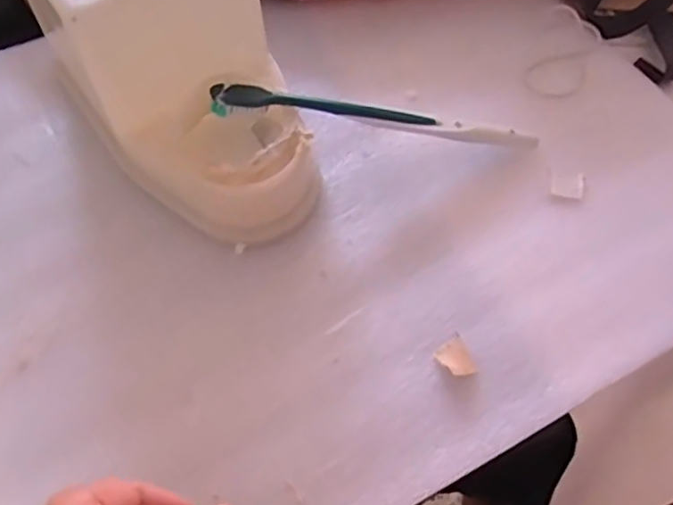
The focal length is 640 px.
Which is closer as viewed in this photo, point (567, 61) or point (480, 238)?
point (480, 238)

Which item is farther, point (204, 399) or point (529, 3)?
point (529, 3)

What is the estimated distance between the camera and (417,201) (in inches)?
14.27

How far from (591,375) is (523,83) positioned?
19.0cm

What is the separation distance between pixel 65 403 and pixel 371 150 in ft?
0.71

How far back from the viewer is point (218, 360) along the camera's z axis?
1.043ft

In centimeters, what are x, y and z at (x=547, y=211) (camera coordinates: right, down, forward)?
(11.7, -2.3, 35.9)

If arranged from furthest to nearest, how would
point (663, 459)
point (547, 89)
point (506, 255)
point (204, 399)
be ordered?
point (663, 459) > point (547, 89) > point (506, 255) > point (204, 399)

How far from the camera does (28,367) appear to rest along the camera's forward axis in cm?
31.7

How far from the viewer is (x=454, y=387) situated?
1.013ft

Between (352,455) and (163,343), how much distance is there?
110 mm

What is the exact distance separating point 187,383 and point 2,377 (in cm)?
9.3

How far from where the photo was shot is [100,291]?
13.25 inches

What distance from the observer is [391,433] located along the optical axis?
29.7 centimetres

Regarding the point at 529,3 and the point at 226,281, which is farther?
the point at 529,3

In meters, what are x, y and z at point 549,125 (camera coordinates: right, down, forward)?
(0.127, -0.076, 0.386)

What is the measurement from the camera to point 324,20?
0.43 m

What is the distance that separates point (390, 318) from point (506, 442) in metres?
0.08

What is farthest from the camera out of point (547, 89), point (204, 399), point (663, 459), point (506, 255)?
point (663, 459)

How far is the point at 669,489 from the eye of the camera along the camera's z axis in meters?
0.48

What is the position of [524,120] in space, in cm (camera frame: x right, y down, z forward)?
(11.3, -8.0, 38.8)

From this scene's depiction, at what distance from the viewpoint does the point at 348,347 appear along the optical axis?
1.043 ft
